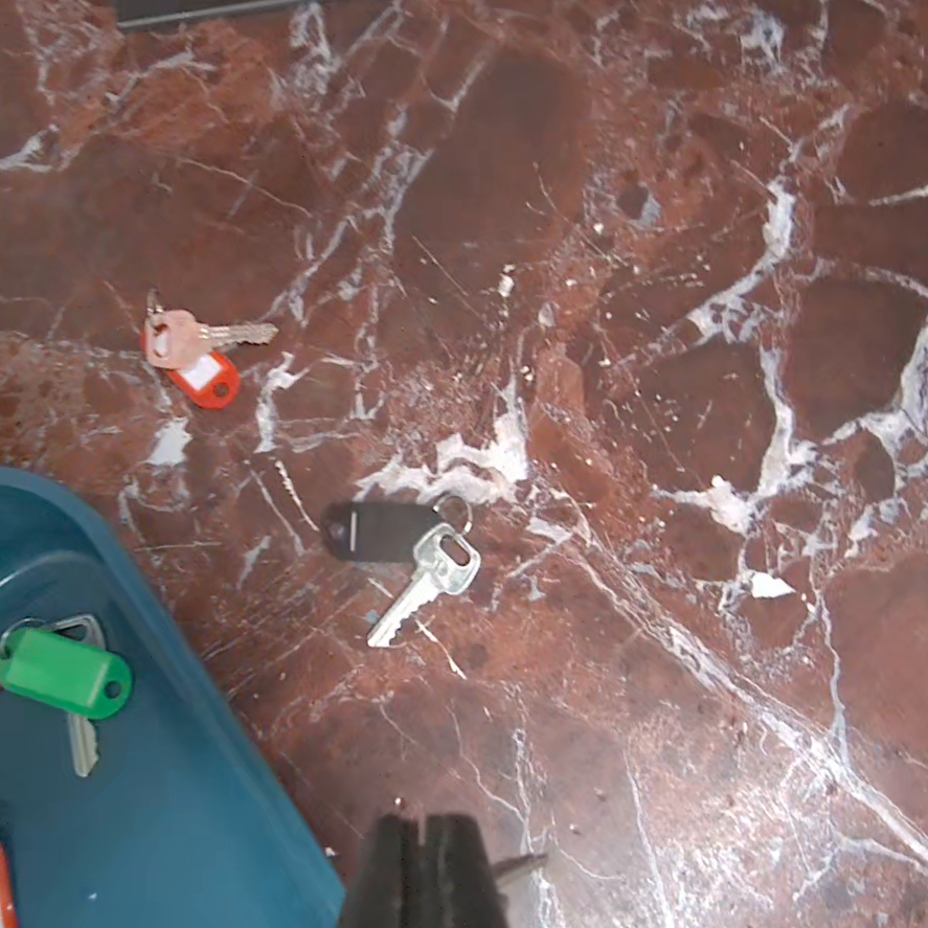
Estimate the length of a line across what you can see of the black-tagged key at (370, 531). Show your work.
Physical size: about 4.0 cm
Edges: (324, 530), (425, 534)
Apparent size = sqrt((425 - 324)^2 + (534 - 530)^2) = 101 px
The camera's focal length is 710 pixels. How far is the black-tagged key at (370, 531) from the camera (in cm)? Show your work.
Distance = focal length * physical size / apparent size = 710 * 4.0 / 101 = 28.1 cm
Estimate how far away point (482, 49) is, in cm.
34.6
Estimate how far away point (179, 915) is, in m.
0.242
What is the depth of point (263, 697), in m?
0.265
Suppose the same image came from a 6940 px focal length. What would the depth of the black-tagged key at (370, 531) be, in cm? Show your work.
Distance = focal length * physical size / apparent size = 6940 * 4.0 / 101 = 274.9 cm
